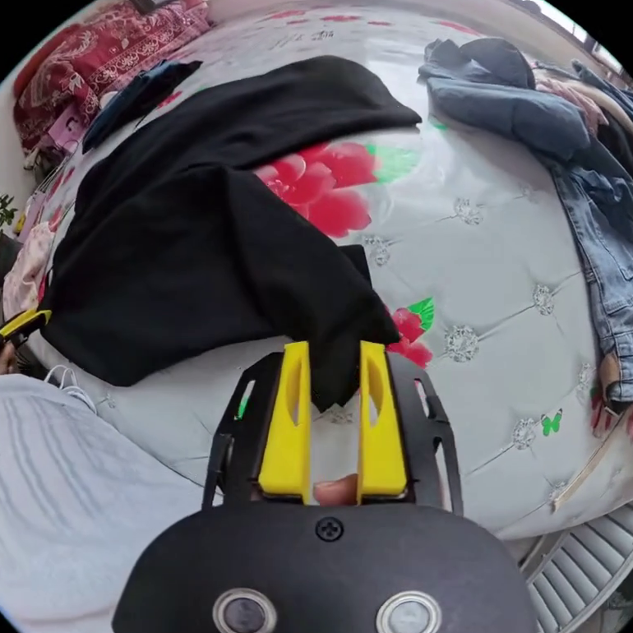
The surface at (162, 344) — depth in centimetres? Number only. 21.5
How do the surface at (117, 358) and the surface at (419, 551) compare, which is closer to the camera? surface at (419, 551)
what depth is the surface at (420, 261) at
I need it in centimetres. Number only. 20.4
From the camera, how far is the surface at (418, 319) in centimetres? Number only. 19.4
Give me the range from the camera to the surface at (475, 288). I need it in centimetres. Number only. 19.2
